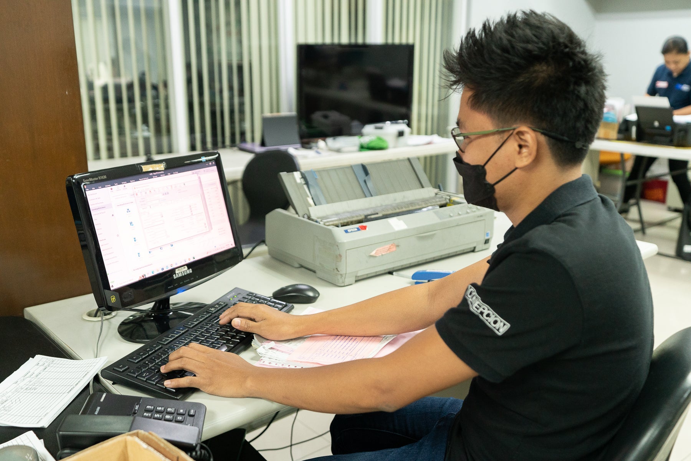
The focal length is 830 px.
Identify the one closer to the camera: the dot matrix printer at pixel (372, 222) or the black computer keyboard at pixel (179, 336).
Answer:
The black computer keyboard.
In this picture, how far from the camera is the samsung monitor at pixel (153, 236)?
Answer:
148.1 centimetres.
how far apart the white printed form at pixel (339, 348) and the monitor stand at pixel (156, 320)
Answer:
36.3 centimetres.
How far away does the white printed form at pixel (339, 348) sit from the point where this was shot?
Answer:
142.4 centimetres.
